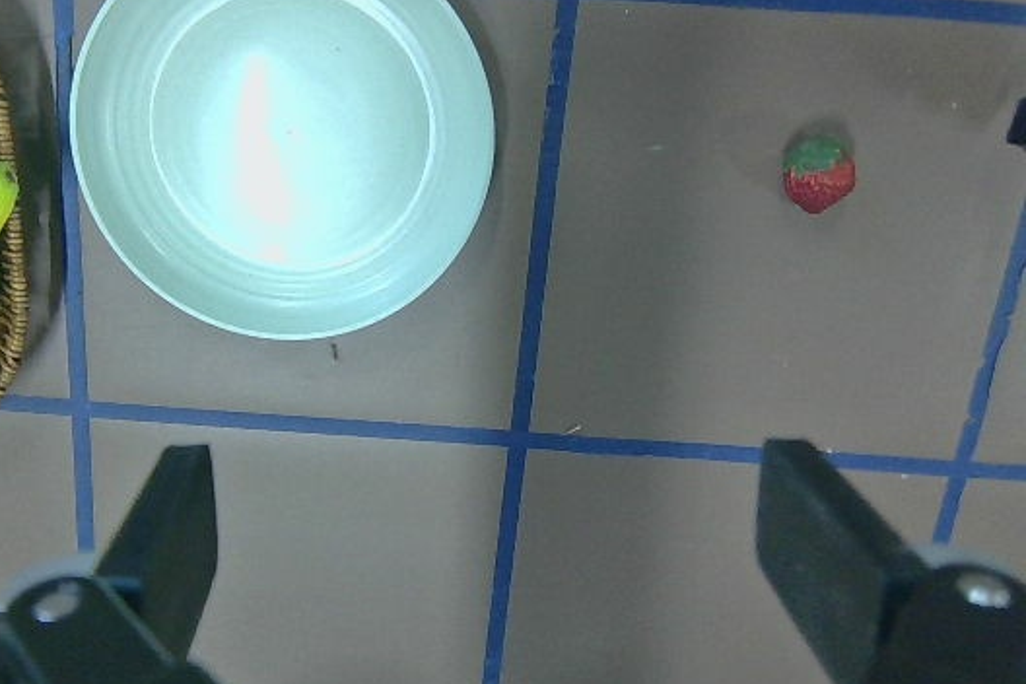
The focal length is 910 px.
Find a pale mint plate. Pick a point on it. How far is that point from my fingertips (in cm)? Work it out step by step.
Where the fingertips would meet: at (484, 460), depth ≈ 15.9 cm
Pale mint plate: at (284, 117), depth ≈ 43.8 cm
Forward = object depth − fingertip depth = 43.8 − 15.9 = 27.9 cm
Right of the fingertips ≈ -7.6 cm
Down from the fingertips ≈ -9.8 cm
Total distance = √(forward² + right² + down²) = √(27.9² + (-7.6)² + (-9.8)²) = 30.5 cm
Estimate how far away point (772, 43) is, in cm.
42.6
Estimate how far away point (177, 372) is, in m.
0.488
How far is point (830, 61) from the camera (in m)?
0.427
